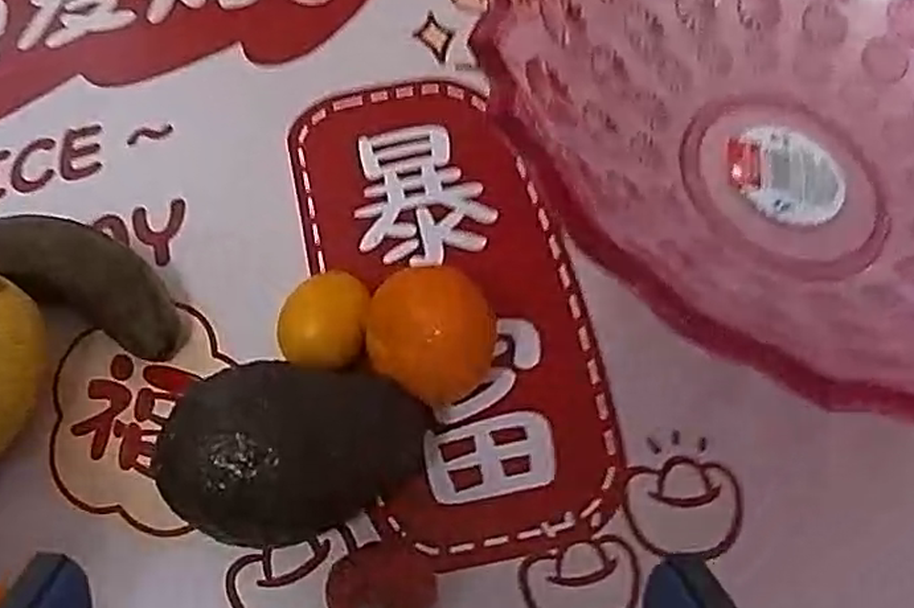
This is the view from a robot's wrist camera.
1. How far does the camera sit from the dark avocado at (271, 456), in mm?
Around 227 mm.
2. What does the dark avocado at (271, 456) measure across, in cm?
I'd put it at 5.3 cm.
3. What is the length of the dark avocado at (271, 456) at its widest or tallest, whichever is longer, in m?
Around 0.078 m, longest side.
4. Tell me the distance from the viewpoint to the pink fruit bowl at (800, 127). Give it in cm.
It's about 31.4 cm away.
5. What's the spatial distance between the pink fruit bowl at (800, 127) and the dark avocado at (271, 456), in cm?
It's about 27.0 cm.
